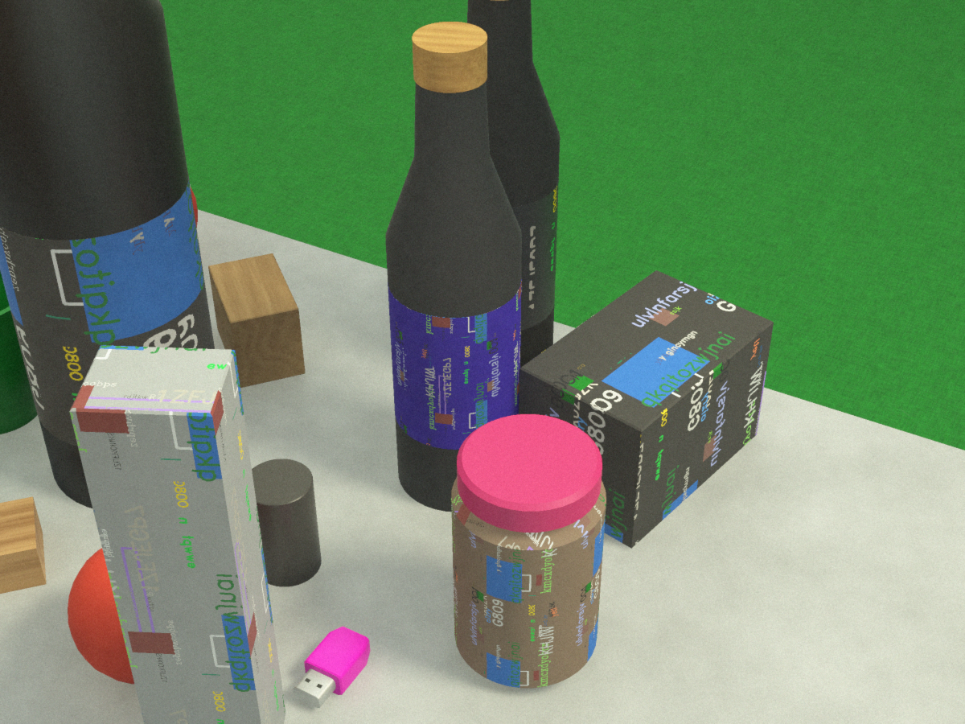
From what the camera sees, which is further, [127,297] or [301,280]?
[301,280]

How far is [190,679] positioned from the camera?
0.51 meters

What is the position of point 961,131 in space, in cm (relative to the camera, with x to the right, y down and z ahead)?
(84.3, -40.6, 244.0)

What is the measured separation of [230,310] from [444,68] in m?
0.23

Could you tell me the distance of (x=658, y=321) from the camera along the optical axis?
66.8 centimetres

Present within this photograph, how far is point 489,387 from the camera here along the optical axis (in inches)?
24.69

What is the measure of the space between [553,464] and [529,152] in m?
0.19

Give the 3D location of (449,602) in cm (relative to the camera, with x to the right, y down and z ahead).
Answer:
(-1.5, 10.8, 62.2)

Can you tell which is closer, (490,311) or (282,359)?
(490,311)

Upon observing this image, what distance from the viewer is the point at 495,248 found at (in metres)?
0.59

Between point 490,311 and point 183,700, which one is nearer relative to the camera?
point 183,700

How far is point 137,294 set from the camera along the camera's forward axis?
1.969ft

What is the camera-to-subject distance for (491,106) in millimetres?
649

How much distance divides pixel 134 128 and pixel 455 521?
0.672 ft

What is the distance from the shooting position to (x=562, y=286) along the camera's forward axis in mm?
2059

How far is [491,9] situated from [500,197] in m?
0.10

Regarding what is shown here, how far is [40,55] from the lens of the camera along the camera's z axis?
52.8 cm

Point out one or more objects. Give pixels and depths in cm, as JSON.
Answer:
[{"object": "cylinder", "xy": [287, 521], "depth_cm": 60.6}, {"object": "block", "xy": [257, 318], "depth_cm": 72.3}]
